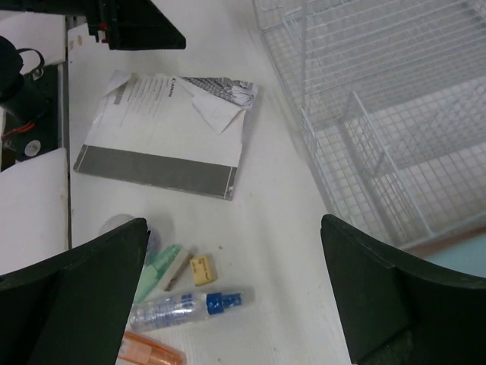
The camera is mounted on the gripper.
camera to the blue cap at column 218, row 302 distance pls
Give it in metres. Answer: 0.331 metres.
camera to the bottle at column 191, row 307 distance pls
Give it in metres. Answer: 0.331 metres.
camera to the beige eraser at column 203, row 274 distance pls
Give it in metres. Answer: 0.357 metres.
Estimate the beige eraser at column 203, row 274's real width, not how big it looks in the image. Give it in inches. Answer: 0.9 inches.
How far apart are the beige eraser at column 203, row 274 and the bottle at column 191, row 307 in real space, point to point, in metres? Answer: 0.041 metres.
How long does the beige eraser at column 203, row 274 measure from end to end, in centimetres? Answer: 3.3 centimetres.
